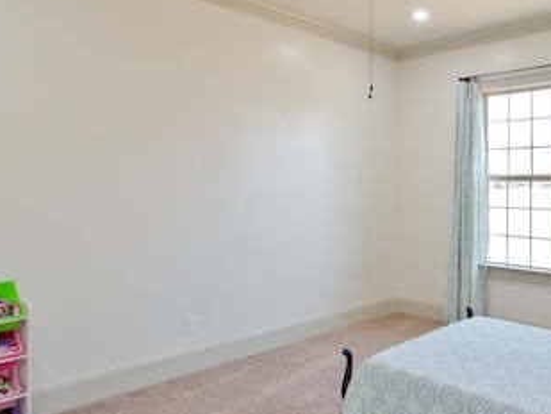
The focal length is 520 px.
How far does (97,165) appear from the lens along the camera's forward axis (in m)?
3.41

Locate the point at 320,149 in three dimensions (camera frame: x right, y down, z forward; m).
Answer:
(0.43, -0.54, 4.71)

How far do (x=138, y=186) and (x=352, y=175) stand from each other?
2190 mm

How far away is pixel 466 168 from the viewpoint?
186 inches

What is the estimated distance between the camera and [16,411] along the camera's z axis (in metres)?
3.03

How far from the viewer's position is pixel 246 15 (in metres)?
4.09

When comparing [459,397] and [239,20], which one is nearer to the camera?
[459,397]

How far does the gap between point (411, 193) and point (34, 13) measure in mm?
3746

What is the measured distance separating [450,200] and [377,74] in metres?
1.50

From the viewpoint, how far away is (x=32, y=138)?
317 cm

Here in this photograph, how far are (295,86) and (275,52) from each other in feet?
1.12

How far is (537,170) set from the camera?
4440 millimetres

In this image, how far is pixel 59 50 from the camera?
3.22m

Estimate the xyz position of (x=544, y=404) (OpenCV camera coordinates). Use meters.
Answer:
(1.12, 0.81, 2.11)

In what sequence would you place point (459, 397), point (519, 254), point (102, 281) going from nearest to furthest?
point (459, 397), point (102, 281), point (519, 254)

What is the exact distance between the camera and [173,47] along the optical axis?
370 cm

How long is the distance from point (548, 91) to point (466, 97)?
731 mm

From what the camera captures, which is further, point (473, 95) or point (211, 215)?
point (473, 95)

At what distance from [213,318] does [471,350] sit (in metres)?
1.99

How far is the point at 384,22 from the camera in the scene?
4487 mm

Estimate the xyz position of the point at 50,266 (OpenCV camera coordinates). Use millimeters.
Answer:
(-1307, 337, 3283)

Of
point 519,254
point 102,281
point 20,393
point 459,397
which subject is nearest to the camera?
point 459,397

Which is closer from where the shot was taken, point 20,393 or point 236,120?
point 20,393
